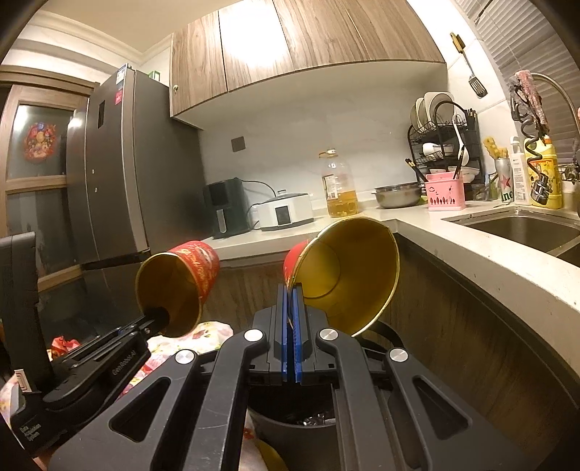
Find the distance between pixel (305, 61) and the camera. 0.821 m
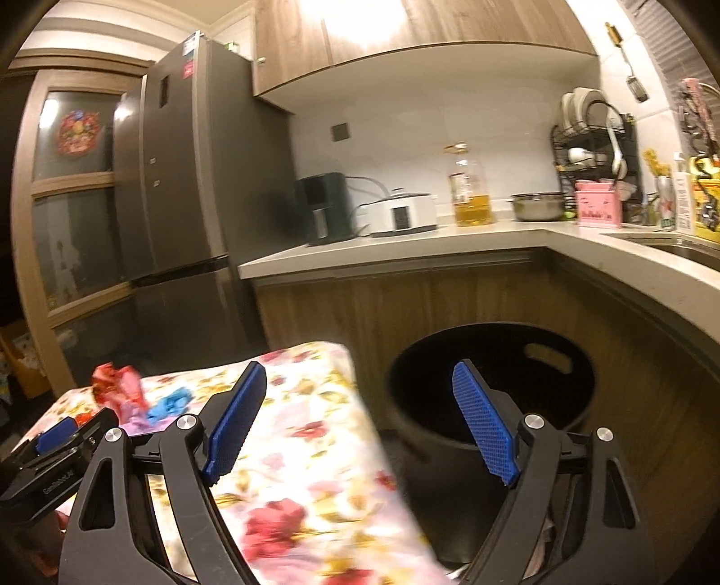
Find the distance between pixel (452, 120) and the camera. 1.071 m
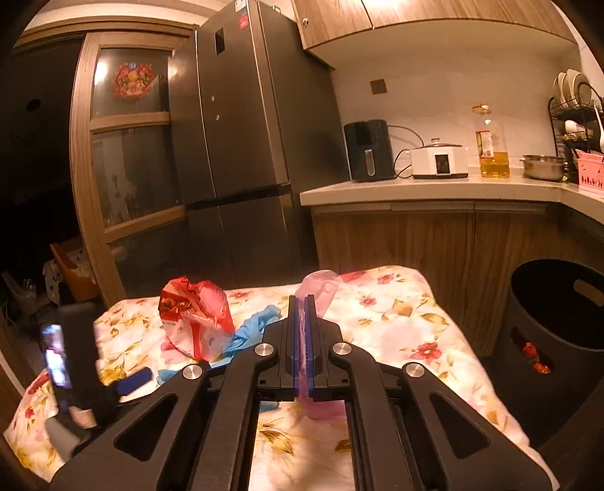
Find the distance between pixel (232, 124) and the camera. 0.804 m
